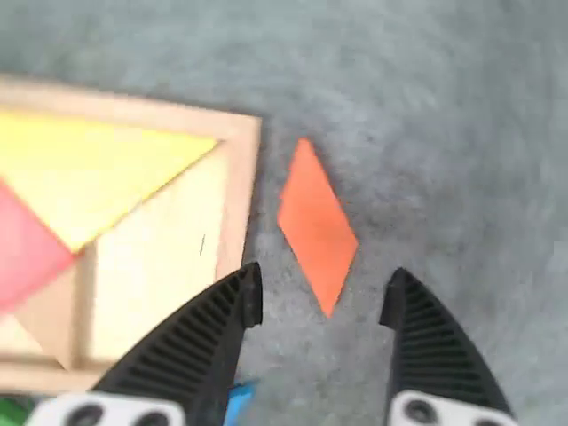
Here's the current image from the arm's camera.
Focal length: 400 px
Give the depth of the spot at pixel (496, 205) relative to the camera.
18.0 centimetres

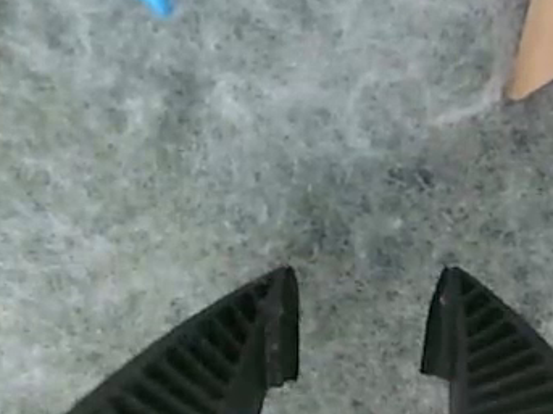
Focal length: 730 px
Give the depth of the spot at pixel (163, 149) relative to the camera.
13.1 centimetres

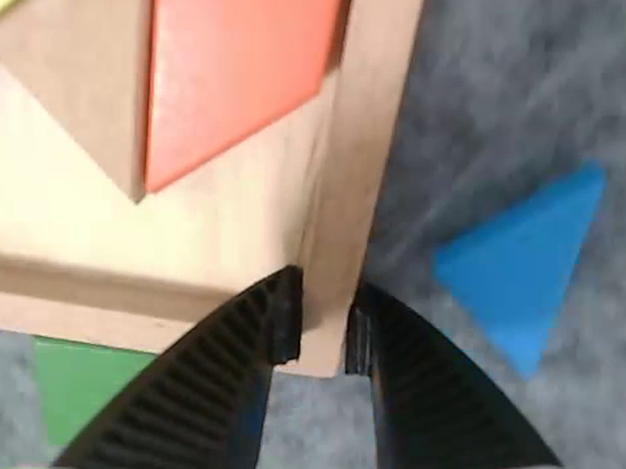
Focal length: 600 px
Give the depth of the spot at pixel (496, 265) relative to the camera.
11.2 centimetres

